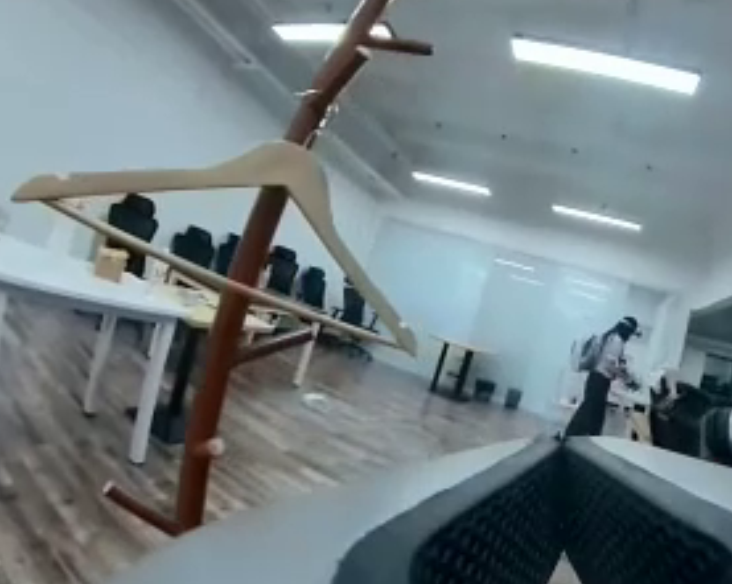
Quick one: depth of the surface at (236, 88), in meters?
4.25
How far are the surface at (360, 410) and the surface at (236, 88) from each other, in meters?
3.49
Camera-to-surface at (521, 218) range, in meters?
5.35
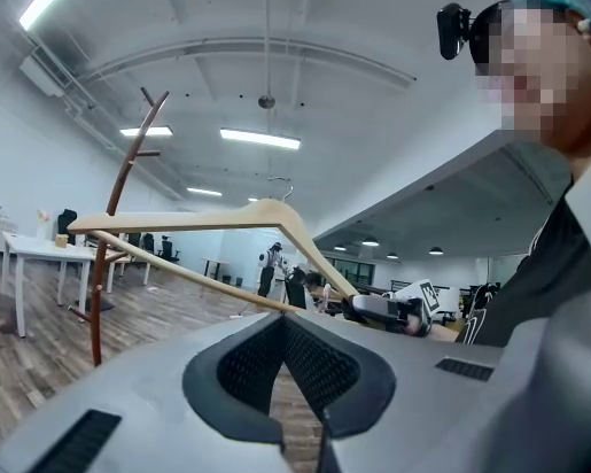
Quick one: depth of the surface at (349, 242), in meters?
6.18
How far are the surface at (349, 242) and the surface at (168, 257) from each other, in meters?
6.23
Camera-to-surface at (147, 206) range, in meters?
4.13
